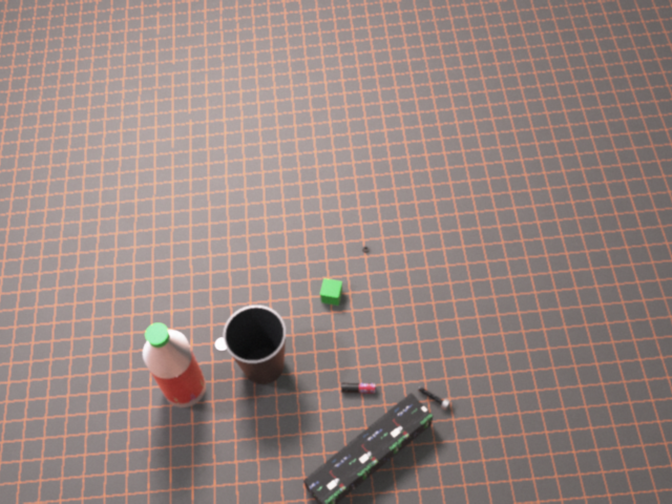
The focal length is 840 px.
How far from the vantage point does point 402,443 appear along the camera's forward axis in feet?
3.913

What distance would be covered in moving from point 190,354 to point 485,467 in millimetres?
444

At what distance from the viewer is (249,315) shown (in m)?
1.226

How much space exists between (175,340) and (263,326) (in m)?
0.156

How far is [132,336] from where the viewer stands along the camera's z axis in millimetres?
1324

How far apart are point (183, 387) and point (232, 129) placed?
53.0 cm

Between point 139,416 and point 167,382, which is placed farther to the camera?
point 139,416

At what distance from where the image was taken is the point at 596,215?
140.1 centimetres

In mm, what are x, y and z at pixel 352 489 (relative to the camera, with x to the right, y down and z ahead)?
(23, 332, 1183)

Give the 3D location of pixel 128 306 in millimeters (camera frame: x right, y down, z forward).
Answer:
(-335, 87, 1352)

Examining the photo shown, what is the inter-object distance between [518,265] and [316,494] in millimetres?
490

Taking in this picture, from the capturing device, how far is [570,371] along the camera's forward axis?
4.153ft

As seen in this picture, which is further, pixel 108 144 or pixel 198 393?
pixel 108 144

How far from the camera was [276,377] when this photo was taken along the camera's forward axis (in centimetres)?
126.8

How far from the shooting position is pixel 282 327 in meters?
1.195

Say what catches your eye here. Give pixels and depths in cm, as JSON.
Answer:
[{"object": "cup", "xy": [256, 342], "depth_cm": 128.7}, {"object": "battery", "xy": [358, 387], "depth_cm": 125.0}, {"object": "box", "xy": [369, 452], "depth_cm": 117.6}, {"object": "bottle", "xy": [173, 365], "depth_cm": 114.3}]

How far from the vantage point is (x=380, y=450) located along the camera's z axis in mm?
1176

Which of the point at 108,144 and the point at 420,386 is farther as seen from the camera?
the point at 108,144
